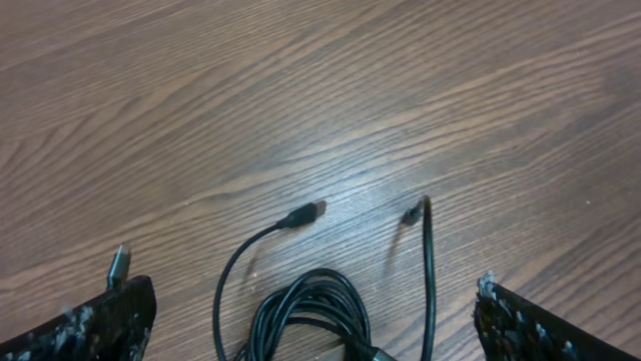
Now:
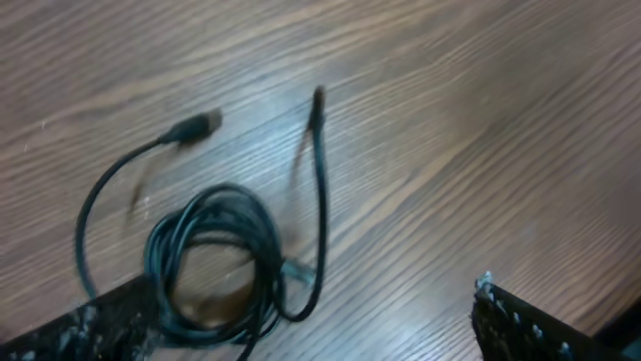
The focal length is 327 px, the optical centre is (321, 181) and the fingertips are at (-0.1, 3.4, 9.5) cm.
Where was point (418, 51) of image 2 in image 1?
[512, 152]
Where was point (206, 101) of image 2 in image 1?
[313, 192]
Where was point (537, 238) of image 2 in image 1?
out of view
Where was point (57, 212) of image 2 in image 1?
[187, 276]
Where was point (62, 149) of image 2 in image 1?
[197, 225]
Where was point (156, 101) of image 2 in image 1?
[272, 190]
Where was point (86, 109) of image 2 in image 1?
[218, 193]
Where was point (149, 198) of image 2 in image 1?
[257, 273]
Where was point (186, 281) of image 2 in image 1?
[280, 357]
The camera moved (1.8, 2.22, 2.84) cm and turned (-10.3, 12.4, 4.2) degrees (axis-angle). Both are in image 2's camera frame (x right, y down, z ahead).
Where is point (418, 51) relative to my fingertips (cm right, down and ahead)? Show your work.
Same point in image 1: (512, 152)
Lens distortion: small
Without the rotation = (512, 152) rotated by (10.3, -12.4, -4.2) degrees = (427, 86)
Shift in y = 86 - 51 = 35 px
Pixels from centre = 86 - 181 = -95 px
Depth = (focal length × move down - pixels from centre × move ahead) / shift = (327 × 2.22 - (-95) × 2.84) / 35 = (725.94 - (-269.8)) / 35 = 995.74 / 35 = 28.4 cm
Right of the camera = (x - centre x) × depth / focal length = (418 - 321) × 28.4 / 327 = 8.4 cm
Down from the camera = (y - centre y) × depth / focal length = (51 - 181) × 28.4 / 327 = -11.3 cm
Offset = (right, down, depth) - fingertips = (8.4, -11.3, 28.4) - (-0.1, 3.4, 9.5) = (8.5, -14.7, 18.9) cm
Between the fingers? no
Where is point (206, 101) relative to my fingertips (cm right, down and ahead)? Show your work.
Same point in image 1: (313, 192)
Lens distortion: small
Without the rotation = (313, 192) rotated by (10.3, -12.4, -4.2) degrees = (239, 135)
Shift in y = 135 - 101 = 34 px
Pixels from centre = 135 - 181 = -46 px
Depth = (focal length × move down - pixels from centre × move ahead) / shift = (327 × 2.22 - (-46) × 2.84) / 34 = (725.94 - (-130.64)) / 34 = 856.58 / 34 = 25.2 cm
Right of the camera = (x - centre x) × depth / focal length = (206 - 321) × 25.2 / 327 = -8.9 cm
Down from the camera = (y - centre y) × depth / focal length = (101 - 181) × 25.2 / 327 = -6.2 cm
Offset = (right, down, depth) - fingertips = (-8.9, -6.2, 25.2) - (-0.1, 3.4, 9.5) = (-8.8, -9.6, 15.7) cm
Between the fingers? no
